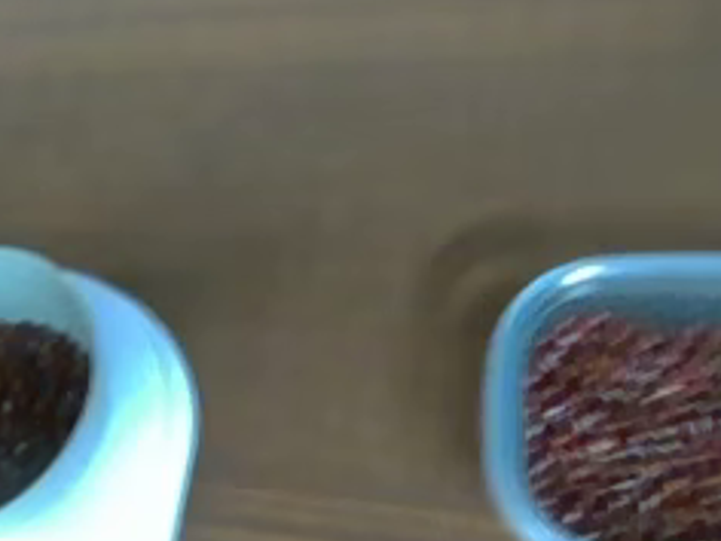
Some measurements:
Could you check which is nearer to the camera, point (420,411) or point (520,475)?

point (520,475)

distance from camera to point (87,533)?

398 mm

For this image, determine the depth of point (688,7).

526 mm

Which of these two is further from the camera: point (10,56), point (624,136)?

point (10,56)

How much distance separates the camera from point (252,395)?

448 mm

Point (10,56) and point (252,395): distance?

275 mm

